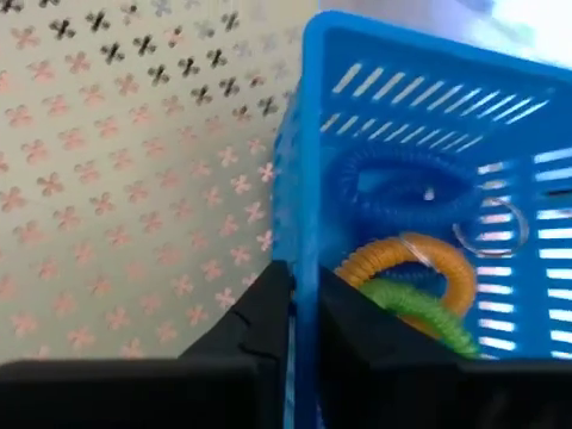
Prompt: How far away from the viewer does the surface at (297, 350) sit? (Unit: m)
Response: 0.085 meters

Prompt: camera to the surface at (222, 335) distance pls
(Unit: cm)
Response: 6.4 centimeters

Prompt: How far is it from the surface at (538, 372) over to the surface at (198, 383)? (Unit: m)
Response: 0.029 meters

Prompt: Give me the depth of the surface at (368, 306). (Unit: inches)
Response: 3.0 inches

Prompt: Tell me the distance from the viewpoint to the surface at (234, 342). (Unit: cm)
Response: 6.2 centimeters

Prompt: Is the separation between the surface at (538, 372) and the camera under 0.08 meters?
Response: yes

